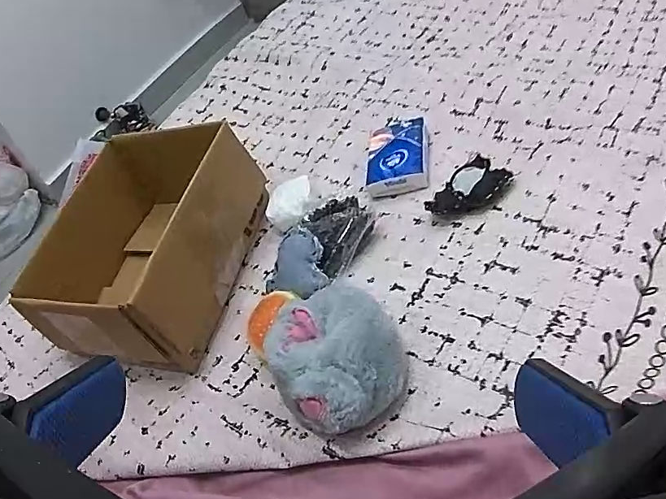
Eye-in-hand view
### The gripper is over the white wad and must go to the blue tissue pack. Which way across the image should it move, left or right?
right

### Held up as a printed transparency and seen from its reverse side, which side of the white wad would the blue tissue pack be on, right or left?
left

